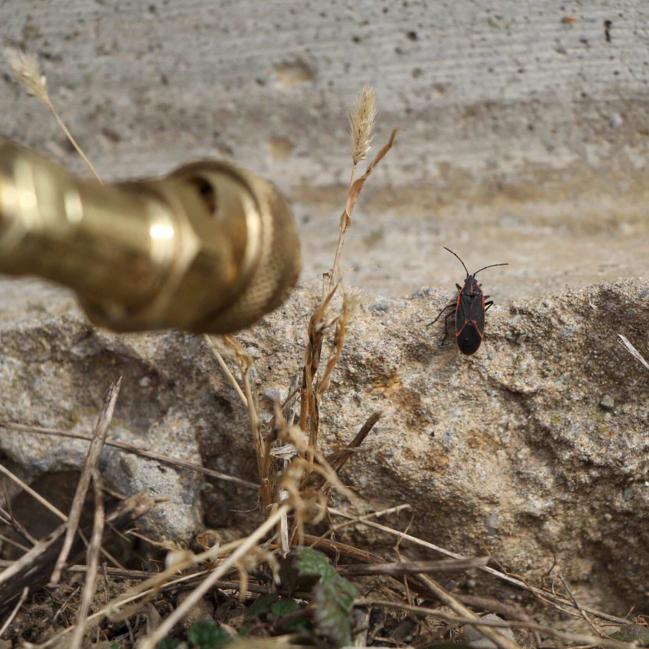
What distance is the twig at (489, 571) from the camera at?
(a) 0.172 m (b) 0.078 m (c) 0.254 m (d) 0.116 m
d
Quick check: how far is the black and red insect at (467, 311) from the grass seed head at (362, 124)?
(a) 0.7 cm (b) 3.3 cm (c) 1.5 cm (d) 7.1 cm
b
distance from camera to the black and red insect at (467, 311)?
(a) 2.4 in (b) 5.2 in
b
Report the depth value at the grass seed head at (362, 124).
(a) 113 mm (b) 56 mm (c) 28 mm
a
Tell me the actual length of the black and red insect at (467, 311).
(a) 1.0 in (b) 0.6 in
b
